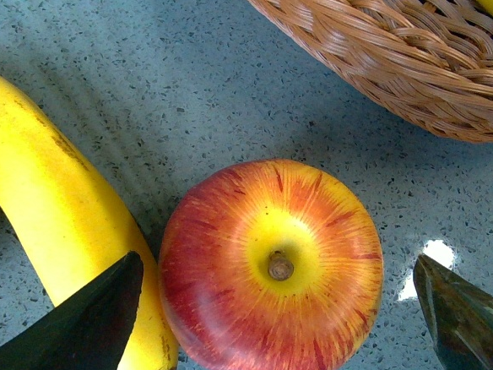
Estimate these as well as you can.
Prompt: to get to the banana near (73, 225), which way does the gripper go and how far on each axis
(A) 3 inches to the right / 0 inches up / 1 inch forward
(B) 3 inches to the left / 0 inches up / 1 inch forward
Response: (B)

Prompt: what's the side-to-side gap from the fingers to the brown wicker basket near (419, 48)
(A) 2 inches to the right
(B) 2 inches to the left
Response: (A)

Prompt: Does pointing the jaws straight at the brown wicker basket near (419, 48) require an upward or a downward shift in the gripper camera image?
(A) up
(B) down
Response: (A)

